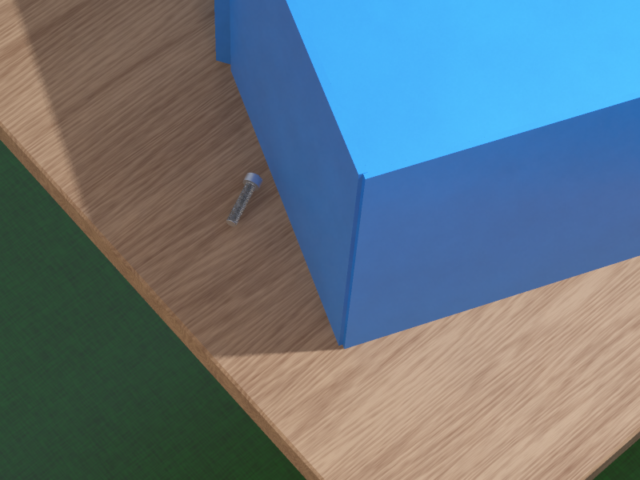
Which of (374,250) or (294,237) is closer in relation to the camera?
(374,250)

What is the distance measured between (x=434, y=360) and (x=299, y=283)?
4.16 inches

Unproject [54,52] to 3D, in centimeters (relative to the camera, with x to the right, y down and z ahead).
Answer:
(-19.2, -13.5, 126.1)

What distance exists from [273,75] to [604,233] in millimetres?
241

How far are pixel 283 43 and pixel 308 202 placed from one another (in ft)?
0.392

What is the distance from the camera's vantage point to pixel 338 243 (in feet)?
3.498

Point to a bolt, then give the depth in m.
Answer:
(246, 194), 1.203 m

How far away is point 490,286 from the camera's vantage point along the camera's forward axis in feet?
3.793

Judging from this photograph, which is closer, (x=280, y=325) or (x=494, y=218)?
(x=494, y=218)

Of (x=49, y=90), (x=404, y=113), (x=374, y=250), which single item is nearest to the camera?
(x=404, y=113)

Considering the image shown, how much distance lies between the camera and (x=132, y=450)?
1788 millimetres

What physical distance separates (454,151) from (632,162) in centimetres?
15.0

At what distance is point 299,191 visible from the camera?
113.9cm

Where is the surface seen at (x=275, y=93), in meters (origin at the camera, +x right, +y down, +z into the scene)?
(-0.028, -0.094, 1.119)

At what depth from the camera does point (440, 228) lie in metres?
1.047

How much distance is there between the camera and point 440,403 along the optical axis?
1.149m

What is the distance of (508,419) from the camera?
1146mm

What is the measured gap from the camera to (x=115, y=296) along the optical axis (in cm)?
186.5
